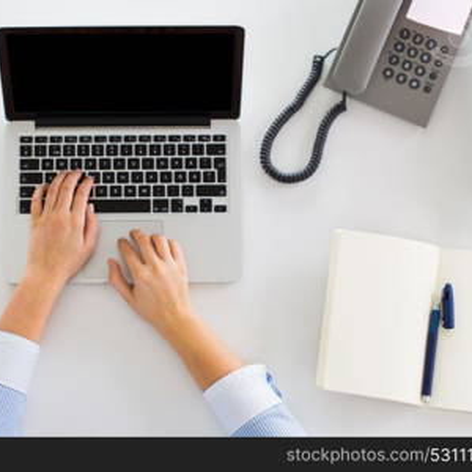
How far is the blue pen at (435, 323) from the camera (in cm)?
94.4
